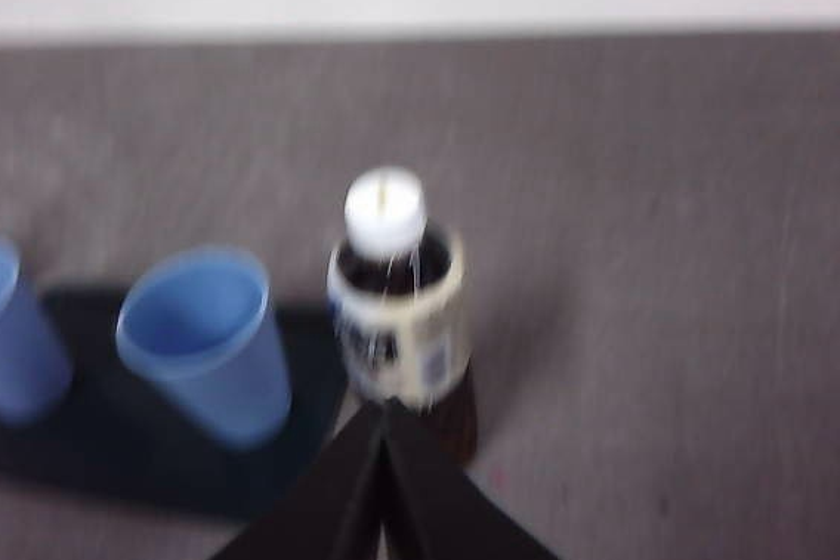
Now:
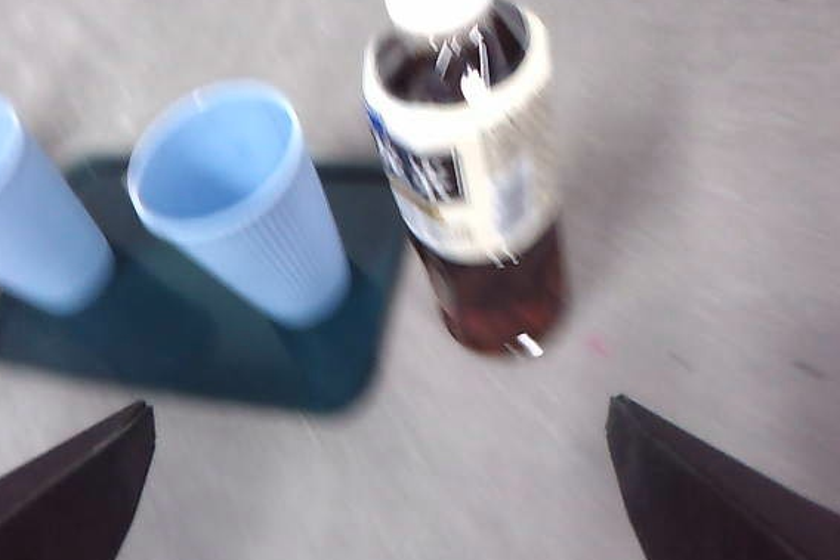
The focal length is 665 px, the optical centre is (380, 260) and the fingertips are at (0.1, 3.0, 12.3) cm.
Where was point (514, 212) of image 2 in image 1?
[432, 377]
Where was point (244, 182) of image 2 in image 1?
[215, 331]
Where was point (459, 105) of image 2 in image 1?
[398, 300]
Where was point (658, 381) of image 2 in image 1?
[545, 510]
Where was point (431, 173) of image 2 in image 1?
[374, 346]
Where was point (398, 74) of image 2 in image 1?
[355, 272]
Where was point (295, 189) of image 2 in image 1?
[256, 340]
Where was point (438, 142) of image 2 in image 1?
[381, 325]
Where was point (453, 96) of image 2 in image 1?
[394, 293]
